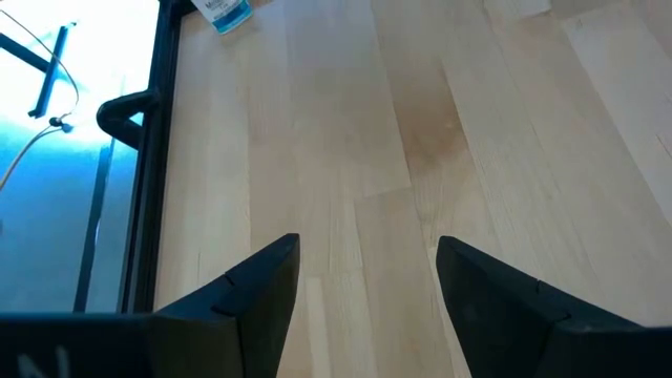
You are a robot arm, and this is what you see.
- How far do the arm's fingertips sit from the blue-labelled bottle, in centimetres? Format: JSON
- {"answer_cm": 37.8}
